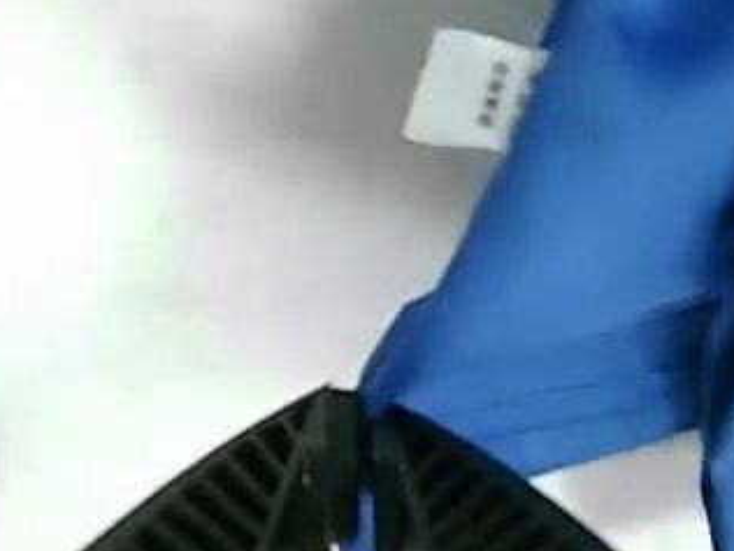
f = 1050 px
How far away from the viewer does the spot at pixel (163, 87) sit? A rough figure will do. Approximately 20 cm.
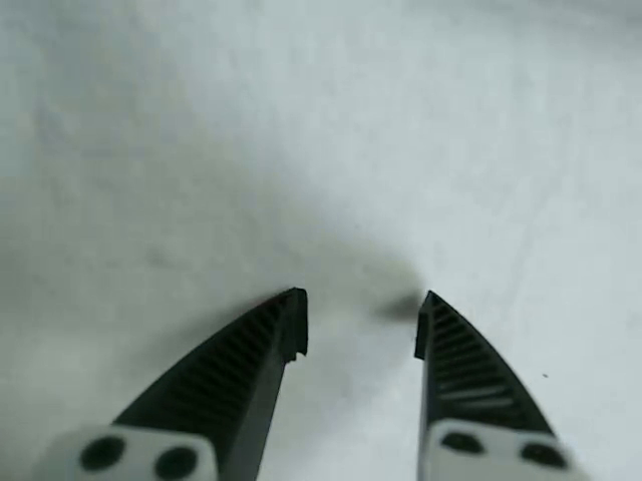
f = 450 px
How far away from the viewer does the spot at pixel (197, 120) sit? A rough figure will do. Approximately 11 cm.
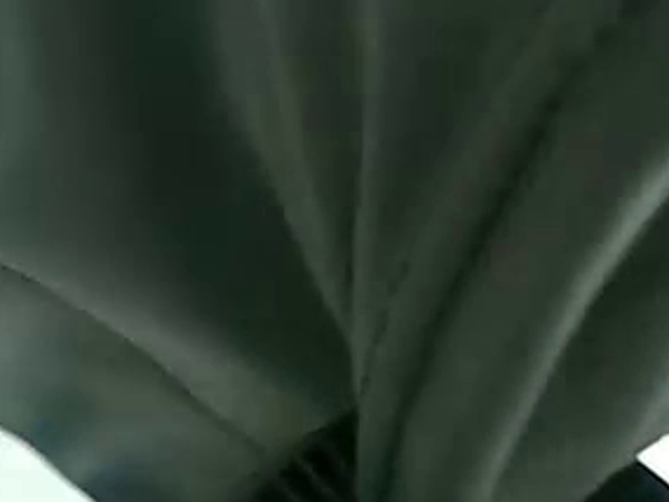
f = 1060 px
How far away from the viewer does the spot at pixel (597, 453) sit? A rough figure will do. Approximately 11 cm.
